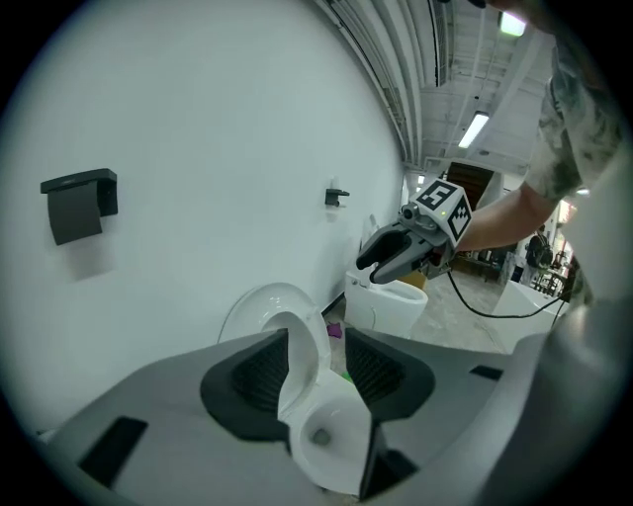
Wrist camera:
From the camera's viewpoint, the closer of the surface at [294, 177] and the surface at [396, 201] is the surface at [294, 177].
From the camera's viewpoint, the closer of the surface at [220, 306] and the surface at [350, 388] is the surface at [350, 388].
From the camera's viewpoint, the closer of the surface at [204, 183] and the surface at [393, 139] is the surface at [204, 183].
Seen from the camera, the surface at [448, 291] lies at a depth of 194.8 cm.
